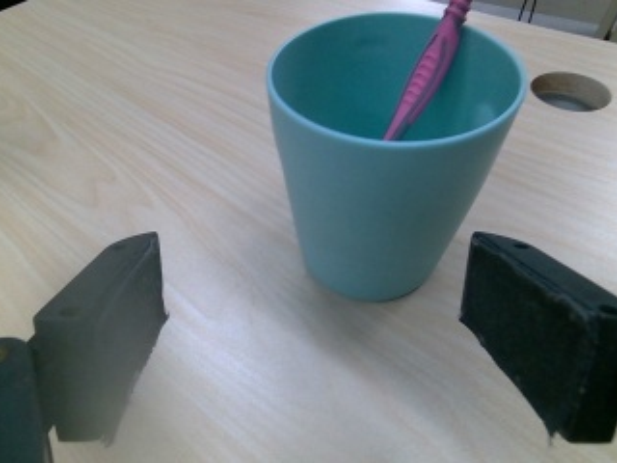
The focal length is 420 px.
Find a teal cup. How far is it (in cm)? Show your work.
Position in the image: (382, 193)
Opposite edges: (269, 95), (476, 193)
Apparent span = √((476 − 269)² + (193 − 95)²) = 229 px
True span ≈ 7.8 cm
Distance = focal length × true span / apparent span = 420 × 7.8 / 229 = 14.3 cm
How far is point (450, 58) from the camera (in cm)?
16.0
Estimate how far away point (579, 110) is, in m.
0.294
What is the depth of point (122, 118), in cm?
31.4
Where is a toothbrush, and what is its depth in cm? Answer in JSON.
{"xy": [432, 64], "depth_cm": 16.1}
